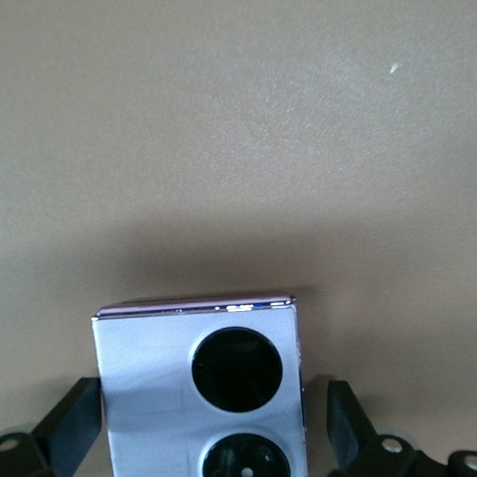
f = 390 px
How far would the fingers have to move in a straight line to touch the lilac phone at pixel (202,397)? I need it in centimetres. 2.9 centimetres
